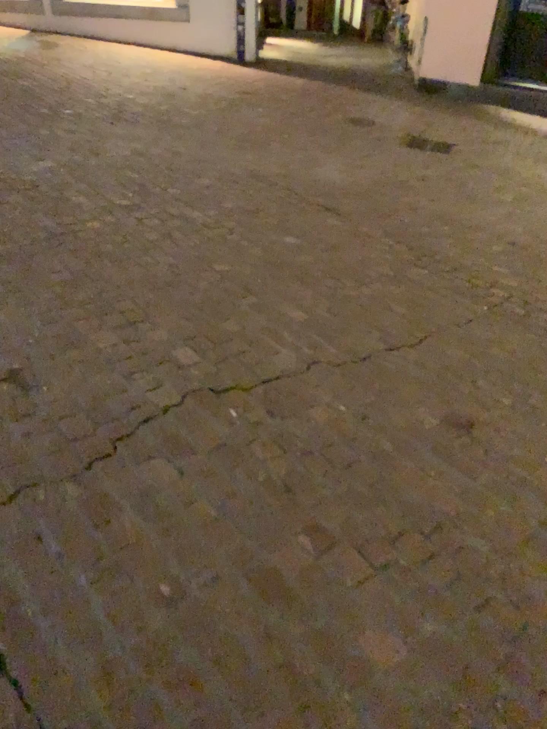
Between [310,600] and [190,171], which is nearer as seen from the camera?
[310,600]

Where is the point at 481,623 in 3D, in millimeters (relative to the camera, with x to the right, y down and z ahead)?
(524, 669, 1498)

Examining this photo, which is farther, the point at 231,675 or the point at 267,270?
the point at 267,270

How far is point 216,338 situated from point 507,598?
4.60 feet

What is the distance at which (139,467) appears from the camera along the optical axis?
1.75 meters

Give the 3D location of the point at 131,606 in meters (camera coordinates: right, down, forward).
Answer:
(-0.32, 0.57, 1.37)

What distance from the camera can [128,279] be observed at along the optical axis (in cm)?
277

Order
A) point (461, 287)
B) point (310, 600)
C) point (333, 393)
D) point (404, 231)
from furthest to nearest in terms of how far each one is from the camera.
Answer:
1. point (404, 231)
2. point (461, 287)
3. point (333, 393)
4. point (310, 600)

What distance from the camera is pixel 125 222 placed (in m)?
3.34

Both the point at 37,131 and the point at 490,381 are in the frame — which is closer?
the point at 490,381

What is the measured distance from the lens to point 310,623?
1.41 m

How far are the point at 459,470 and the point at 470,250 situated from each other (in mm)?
2238

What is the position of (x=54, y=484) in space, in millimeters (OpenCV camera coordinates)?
(-600, 350, 1643)

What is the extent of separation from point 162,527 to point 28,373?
2.69 ft

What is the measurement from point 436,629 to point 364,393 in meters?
0.97

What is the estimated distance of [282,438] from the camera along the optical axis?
77.7 inches

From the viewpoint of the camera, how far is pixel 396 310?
2.94 metres

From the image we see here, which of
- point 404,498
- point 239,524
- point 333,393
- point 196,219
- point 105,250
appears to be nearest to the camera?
point 239,524

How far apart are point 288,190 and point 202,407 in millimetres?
2701

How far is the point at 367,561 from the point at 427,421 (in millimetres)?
735

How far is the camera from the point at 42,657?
124cm

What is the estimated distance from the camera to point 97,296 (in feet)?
8.48

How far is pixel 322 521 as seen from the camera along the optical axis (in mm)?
1693
